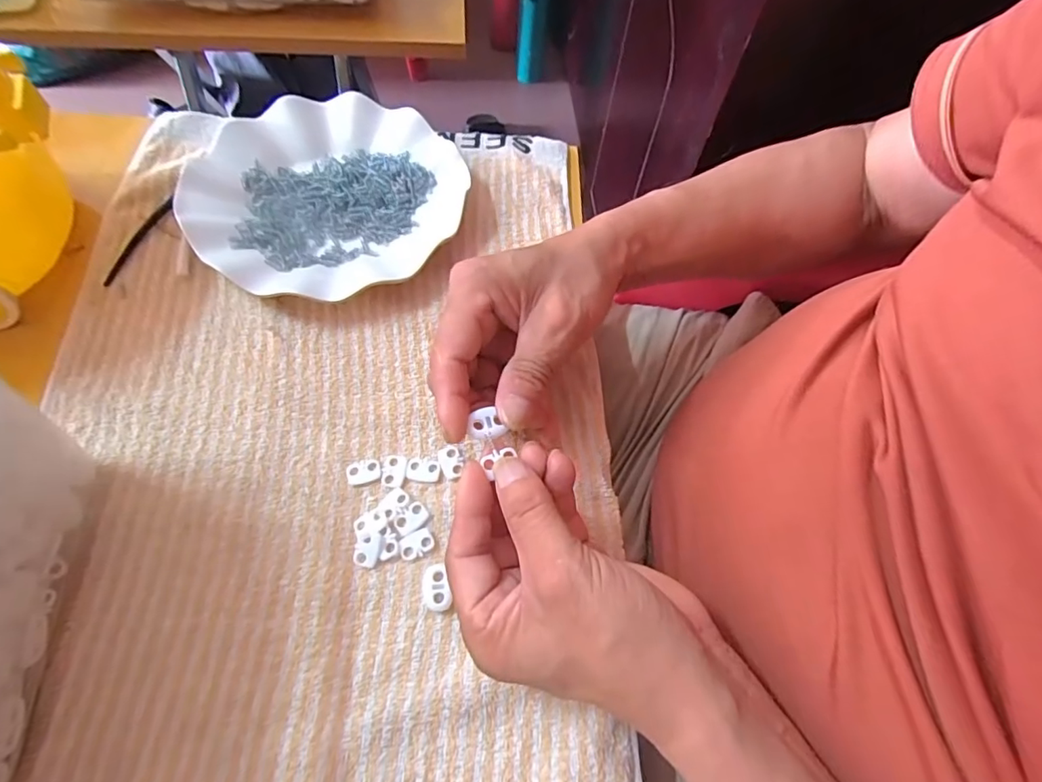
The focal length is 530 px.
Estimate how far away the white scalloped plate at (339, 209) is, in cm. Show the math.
Endpoints: (174, 192), (467, 192)
Actual span: about 20.6 cm
Span in the image = 467 - 174 = 293 px
Distance = focal length * actual span / span in the image = 530 * 20.6 / 293 = 37.3 cm
